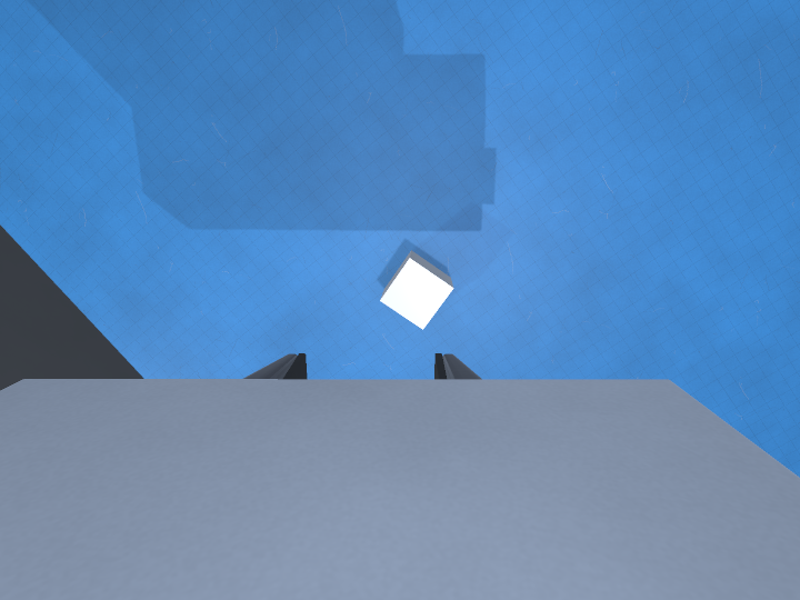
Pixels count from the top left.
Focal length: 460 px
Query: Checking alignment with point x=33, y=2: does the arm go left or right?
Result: Left.
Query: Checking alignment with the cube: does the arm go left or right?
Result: Right.
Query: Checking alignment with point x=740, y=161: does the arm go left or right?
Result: Right.
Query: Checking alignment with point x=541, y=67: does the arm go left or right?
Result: Right.
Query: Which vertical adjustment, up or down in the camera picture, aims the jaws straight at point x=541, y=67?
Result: Up.
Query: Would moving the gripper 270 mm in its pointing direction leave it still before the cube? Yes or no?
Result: No.
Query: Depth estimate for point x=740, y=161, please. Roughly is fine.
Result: Approximately 261 mm.
